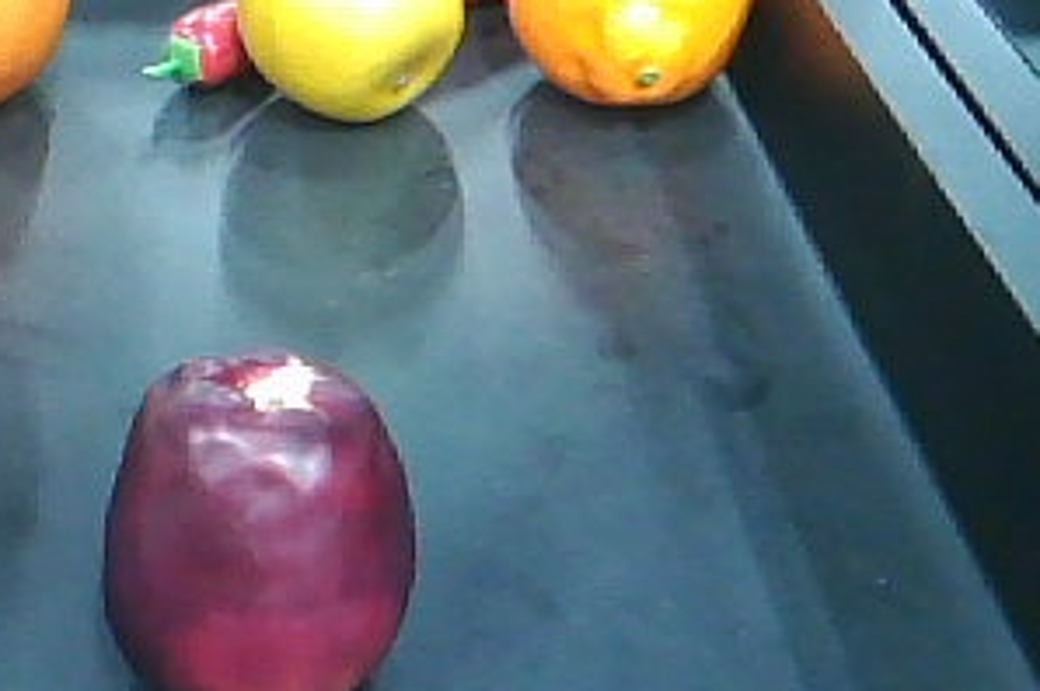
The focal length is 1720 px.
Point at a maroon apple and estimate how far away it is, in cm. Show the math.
Pixel: (260, 539)
Opposite edges: (106, 535), (413, 535)
Apparent size = 413 - 106 = 307 px
Actual size ≈ 7.1 cm
Distance = focal length * actual size / apparent size = 1720 * 7.1 / 307 = 39.8 cm
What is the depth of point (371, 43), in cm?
62.9
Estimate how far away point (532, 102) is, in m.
0.69
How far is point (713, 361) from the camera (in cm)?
55.3
